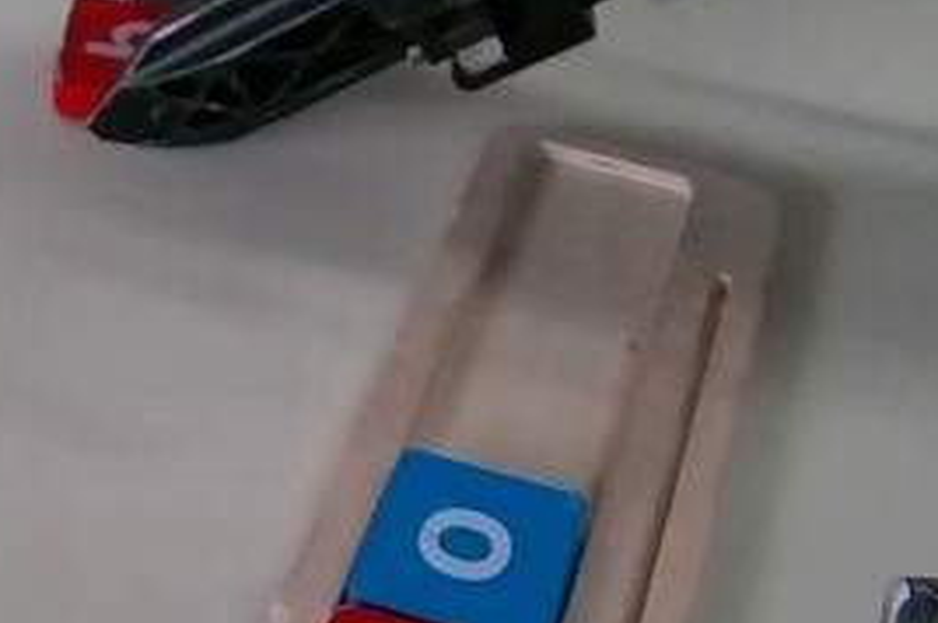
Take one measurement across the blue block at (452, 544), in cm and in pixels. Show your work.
Real span: about 3.1 cm
Edges: (373, 520), (571, 580)
Span in pixels = sqrt((571 - 373)^2 + (580 - 520)^2) = 207 px
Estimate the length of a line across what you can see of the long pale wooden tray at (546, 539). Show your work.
Real span: about 5.9 cm
Edges: (338, 465), (694, 593)
Span in pixels = sqrt((694 - 338)^2 + (593 - 465)^2) = 378 px
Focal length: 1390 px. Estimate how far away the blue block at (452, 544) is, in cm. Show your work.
Distance = focal length * real span / span in pixels = 1390 * 3.1 / 207 = 20.8 cm
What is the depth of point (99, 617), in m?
0.211
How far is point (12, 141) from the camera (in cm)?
27.6
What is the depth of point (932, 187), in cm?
28.6
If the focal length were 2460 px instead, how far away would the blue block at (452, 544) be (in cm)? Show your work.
Distance = focal length * real span / span in pixels = 2460 * 3.1 / 207 = 36.8 cm
